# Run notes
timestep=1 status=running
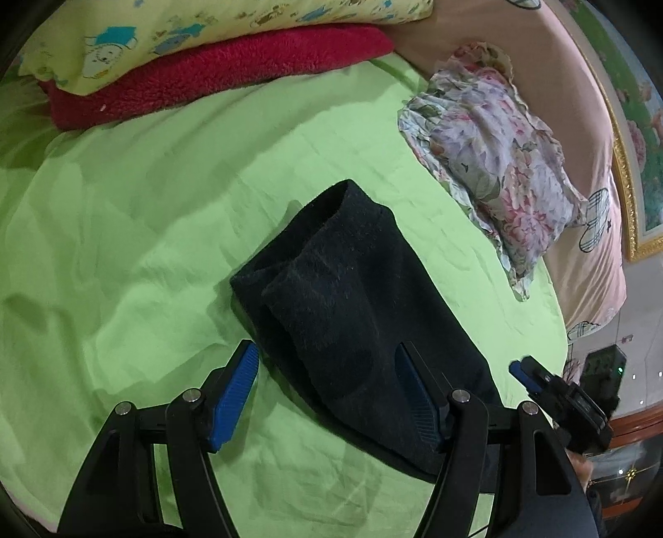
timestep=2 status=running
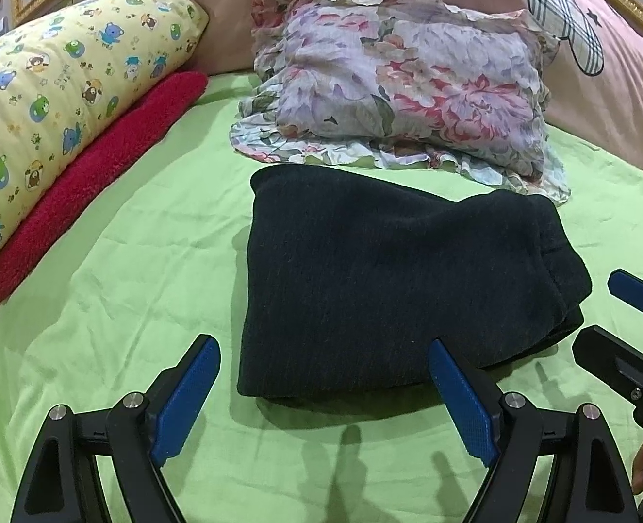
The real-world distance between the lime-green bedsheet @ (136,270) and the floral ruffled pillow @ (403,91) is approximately 335 millimetres.
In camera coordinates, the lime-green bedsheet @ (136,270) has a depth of 225 millimetres.
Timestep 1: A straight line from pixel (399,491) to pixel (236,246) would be 258 millimetres long.
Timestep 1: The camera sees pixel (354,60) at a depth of 261 millimetres.
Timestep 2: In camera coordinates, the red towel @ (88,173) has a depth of 258 millimetres.
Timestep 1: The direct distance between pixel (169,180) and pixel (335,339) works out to 141 millimetres.
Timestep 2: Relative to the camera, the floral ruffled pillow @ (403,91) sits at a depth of 298 millimetres.
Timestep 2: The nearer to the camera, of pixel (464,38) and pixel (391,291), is pixel (391,291).
